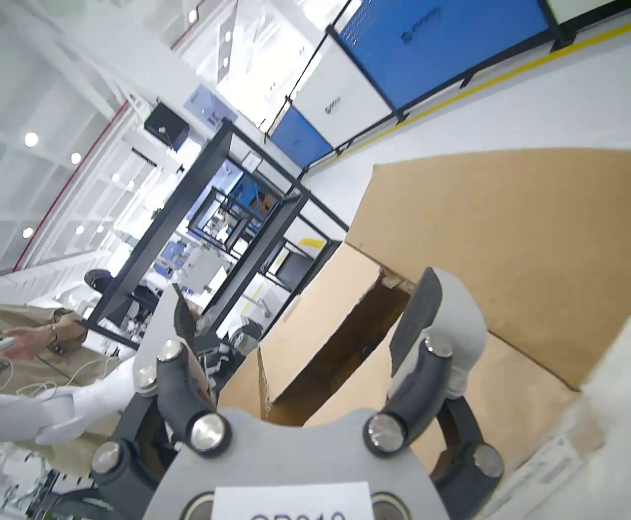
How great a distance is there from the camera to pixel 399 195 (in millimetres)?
270

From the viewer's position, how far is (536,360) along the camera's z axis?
0.124 m

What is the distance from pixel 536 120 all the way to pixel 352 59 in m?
1.870

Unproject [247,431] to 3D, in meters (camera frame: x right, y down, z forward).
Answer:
(-0.015, 0.044, 0.062)

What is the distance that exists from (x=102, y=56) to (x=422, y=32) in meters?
4.200

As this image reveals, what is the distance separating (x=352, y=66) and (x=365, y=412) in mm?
3116

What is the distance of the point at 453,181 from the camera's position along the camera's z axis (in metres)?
0.206

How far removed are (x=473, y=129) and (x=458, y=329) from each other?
6.690ft

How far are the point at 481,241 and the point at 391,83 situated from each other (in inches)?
114.50

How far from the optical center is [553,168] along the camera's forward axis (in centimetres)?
13.7

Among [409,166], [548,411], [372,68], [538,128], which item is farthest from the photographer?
[372,68]

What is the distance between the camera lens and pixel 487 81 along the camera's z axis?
1.706 meters

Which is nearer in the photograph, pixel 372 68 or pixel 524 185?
pixel 524 185

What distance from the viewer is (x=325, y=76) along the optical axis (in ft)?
8.660

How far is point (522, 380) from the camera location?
12.3 cm

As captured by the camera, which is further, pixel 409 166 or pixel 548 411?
pixel 409 166

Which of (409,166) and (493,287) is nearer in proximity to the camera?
(493,287)

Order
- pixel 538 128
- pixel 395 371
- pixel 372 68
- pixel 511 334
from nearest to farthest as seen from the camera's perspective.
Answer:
pixel 395 371
pixel 511 334
pixel 538 128
pixel 372 68

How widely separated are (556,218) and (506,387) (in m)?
0.102

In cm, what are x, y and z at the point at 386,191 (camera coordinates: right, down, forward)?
(9.9, -8.8, 29.7)

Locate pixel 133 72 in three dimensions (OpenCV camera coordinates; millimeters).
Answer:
(-2519, -2772, 3216)

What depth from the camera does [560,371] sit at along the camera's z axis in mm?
113

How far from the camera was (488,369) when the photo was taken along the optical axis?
0.140 meters
